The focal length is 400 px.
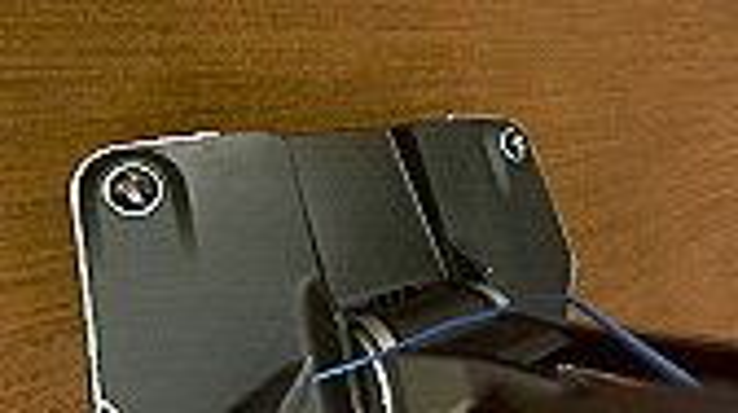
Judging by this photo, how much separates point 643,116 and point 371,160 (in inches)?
41.37

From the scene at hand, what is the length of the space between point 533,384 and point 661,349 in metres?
0.078

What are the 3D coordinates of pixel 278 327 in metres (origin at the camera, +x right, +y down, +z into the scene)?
(-0.096, 0.130, 0.427)

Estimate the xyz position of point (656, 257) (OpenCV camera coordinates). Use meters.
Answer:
(0.814, 0.144, 1.125)

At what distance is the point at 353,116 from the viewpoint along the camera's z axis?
843mm

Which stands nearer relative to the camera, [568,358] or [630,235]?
[568,358]

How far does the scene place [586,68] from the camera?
1132mm

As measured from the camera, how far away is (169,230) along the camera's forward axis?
41.7 cm

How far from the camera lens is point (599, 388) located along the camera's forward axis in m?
0.156

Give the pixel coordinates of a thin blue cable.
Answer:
(463, 322)

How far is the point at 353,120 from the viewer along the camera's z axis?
2.747 ft

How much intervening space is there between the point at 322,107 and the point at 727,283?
1.360 meters

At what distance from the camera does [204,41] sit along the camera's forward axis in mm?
767

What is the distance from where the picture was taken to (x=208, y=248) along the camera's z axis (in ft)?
1.403

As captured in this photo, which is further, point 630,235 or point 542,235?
point 630,235

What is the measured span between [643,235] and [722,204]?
16.51 inches

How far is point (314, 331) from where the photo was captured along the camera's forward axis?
0.430 metres

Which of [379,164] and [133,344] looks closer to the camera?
[133,344]
